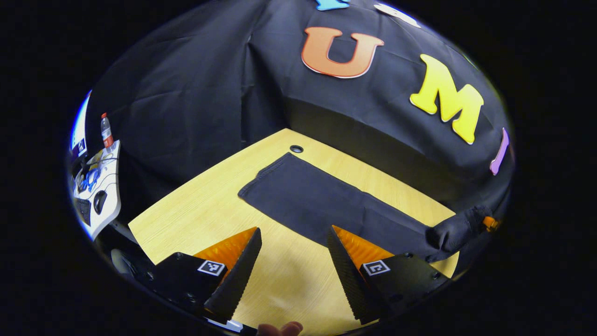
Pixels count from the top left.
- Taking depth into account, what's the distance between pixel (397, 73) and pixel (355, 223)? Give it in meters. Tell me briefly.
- Around 0.530 metres, point to point.
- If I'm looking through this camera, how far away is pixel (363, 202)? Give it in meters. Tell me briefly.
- Around 0.407 metres.
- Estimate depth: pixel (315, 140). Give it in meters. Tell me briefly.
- 0.649 metres.
